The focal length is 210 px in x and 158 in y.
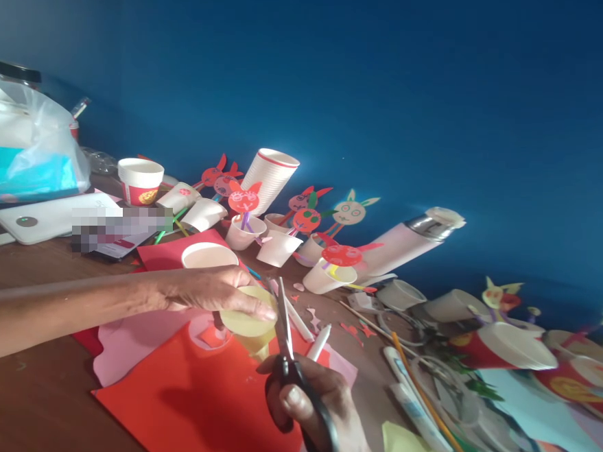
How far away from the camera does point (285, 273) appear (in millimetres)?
413

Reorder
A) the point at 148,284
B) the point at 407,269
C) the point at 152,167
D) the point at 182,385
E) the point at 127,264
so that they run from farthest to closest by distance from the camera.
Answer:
1. the point at 407,269
2. the point at 152,167
3. the point at 127,264
4. the point at 182,385
5. the point at 148,284

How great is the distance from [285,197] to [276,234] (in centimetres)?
11.0

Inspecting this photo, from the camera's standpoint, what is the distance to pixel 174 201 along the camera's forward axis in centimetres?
36.5

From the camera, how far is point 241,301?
16.5cm

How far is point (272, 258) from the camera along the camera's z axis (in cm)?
38.1

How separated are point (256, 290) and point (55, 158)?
1.305 ft

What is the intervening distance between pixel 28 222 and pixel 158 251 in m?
0.176

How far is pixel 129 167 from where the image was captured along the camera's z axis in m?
0.306

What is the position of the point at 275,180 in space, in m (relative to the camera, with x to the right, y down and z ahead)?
(-0.044, -0.103, 0.369)

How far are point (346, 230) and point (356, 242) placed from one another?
0.043 meters

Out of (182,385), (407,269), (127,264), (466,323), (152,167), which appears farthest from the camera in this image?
(466,323)

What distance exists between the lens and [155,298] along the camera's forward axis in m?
0.146

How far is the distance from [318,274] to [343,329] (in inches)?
4.71

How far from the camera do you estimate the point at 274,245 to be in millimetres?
382

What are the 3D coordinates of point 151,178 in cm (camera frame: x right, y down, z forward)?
(-26.8, -11.7, 33.9)

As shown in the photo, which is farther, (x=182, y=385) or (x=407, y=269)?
(x=407, y=269)

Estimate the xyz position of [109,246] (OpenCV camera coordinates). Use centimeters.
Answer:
(-27.6, 4.0, 25.1)

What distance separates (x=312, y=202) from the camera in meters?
0.424

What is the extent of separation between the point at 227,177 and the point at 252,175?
0.258 ft

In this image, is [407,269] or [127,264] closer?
[127,264]

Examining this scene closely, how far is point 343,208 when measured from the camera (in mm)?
440

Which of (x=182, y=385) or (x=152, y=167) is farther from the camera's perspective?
(x=152, y=167)
